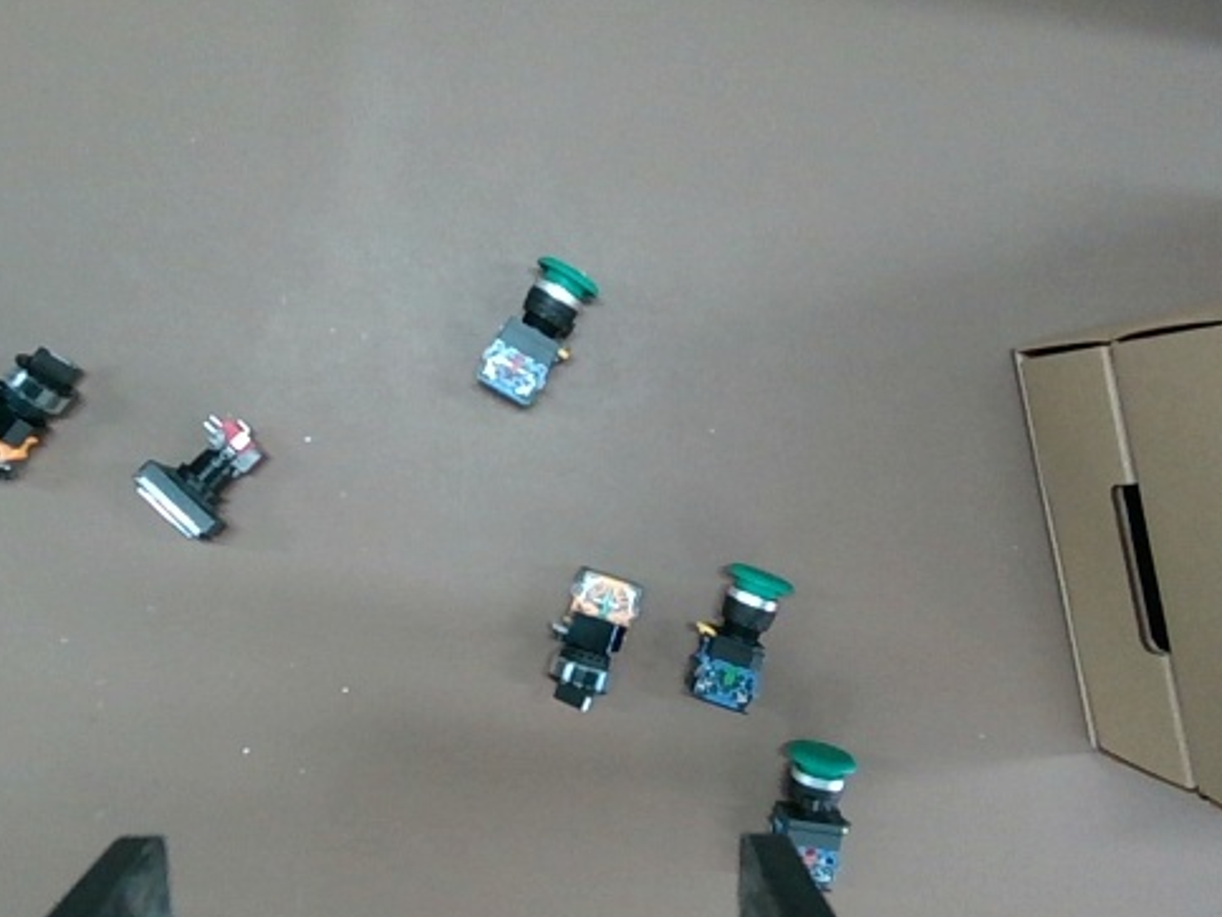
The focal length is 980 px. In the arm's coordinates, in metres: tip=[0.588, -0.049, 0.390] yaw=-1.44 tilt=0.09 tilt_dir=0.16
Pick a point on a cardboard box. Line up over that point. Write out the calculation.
Cardboard box: pixel (1172, 428)
Spot straight below the gripper: (496, 597)
Gap right in the picture ~ 0.315 m
Gap up in the picture ~ 0.086 m
Picture right, in the arm's axes = (cos(yaw), sin(yaw)) = (cos(-1.44), sin(-1.44)) = (0.130, -0.991)
Picture up, in the arm's axes = (-sin(yaw), cos(yaw)) = (0.991, 0.130)
Move = gap right * picture right + gap up * picture up = 0.315 * (0.130, -0.991) + 0.086 * (0.991, 0.130) = (0.126, -0.301) m
Goal = tip + move = (0.588, -0.049) + (0.126, -0.301) = (0.714, -0.350) m
Distance to move = sqrt(0.126**2 + (-0.301)**2) = 0.326 m
Lined up to begin with (within 0.02 m)? 0.326 >= 0.02, so no
